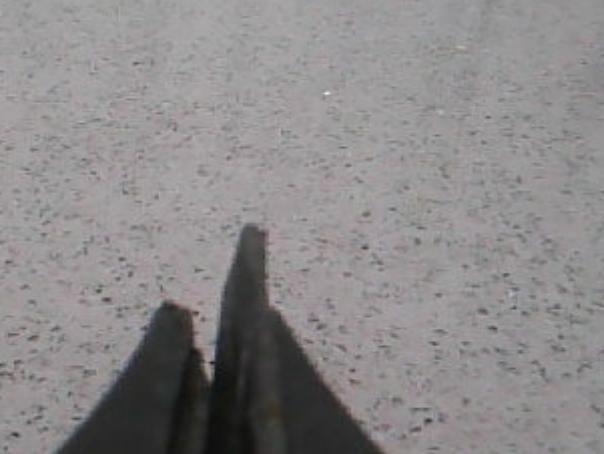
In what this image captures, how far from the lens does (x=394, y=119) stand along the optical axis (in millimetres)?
375

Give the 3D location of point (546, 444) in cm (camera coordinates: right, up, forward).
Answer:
(5.3, -4.7, 22.7)

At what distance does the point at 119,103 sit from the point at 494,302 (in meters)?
0.168

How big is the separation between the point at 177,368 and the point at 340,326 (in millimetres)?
155

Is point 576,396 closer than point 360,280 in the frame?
Yes

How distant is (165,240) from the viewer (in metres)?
0.286

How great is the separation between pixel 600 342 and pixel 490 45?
0.225 metres

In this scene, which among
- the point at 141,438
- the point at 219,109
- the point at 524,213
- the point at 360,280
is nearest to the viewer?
the point at 141,438

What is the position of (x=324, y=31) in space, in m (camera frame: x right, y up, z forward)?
(0.011, 0.092, 0.459)

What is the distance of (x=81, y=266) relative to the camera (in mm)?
270

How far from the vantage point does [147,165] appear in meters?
0.325

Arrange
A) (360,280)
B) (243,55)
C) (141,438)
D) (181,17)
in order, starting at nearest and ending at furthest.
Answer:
(141,438) → (360,280) → (243,55) → (181,17)

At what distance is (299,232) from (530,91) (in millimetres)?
159

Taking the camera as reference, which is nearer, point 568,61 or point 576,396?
point 576,396

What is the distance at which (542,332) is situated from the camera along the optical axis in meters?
0.263

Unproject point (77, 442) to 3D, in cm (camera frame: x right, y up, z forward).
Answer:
(-2.0, -1.9, 8.6)

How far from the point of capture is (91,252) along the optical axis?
0.277m

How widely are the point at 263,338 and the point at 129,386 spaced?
1.6 cm

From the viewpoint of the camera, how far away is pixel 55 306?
9.98 inches

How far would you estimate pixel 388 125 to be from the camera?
369 millimetres

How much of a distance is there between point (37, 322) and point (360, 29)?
26.3 cm

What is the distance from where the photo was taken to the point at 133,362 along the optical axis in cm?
10.6
